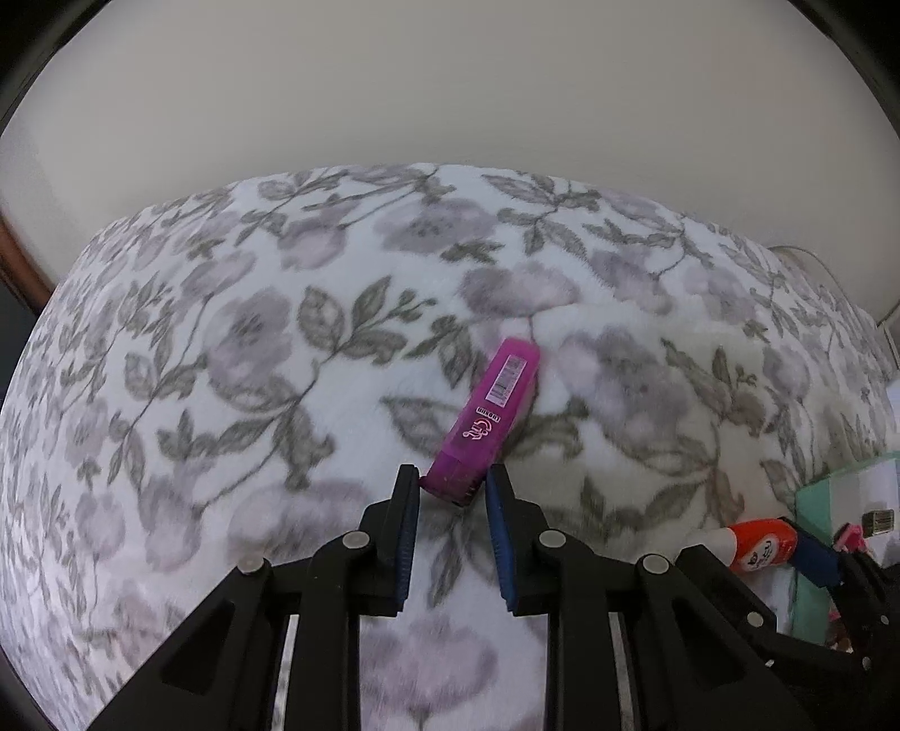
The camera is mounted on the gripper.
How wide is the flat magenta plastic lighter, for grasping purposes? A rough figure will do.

Approximately 2 centimeters

